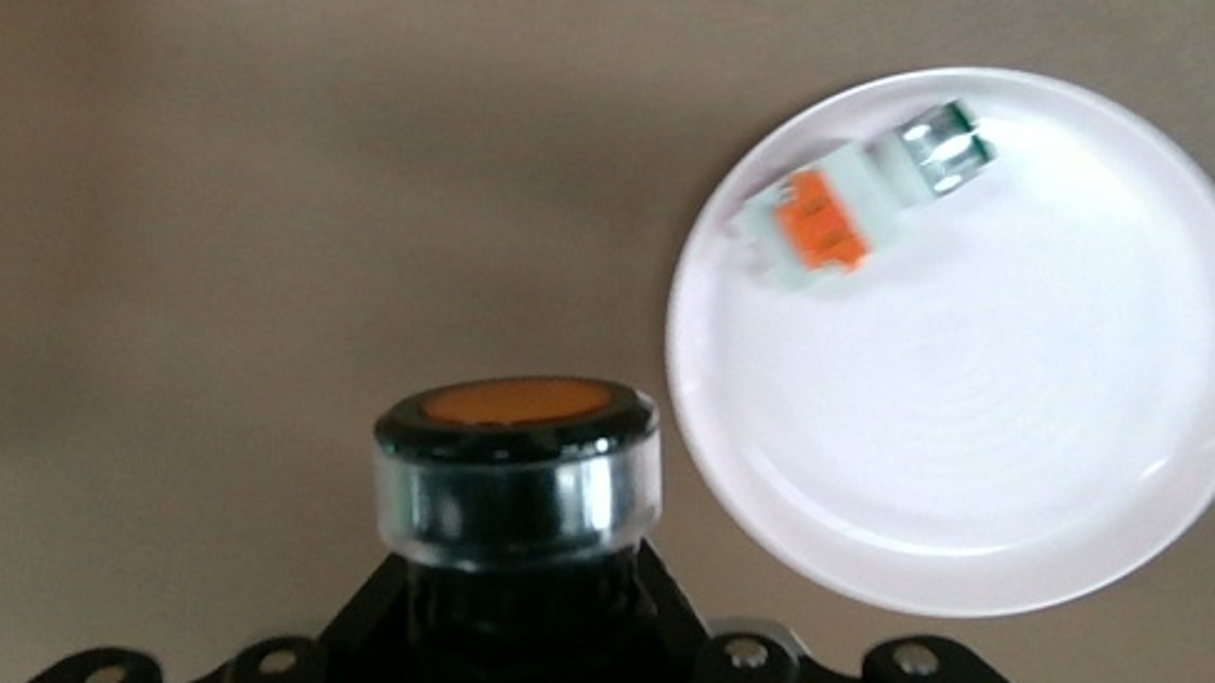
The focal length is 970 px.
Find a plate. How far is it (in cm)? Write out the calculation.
Position in the image: (976, 426)
Endpoints: (967, 68), (967, 614)
Size in the image = 614 - 68 = 546 px
Real size ≈ 18.5 cm
Distance = focal length · real size / size in the image = 970 · 18.5 / 546 = 32.9 cm
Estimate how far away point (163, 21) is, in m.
0.39
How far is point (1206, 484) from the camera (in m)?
0.31
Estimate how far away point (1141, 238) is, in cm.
31.4
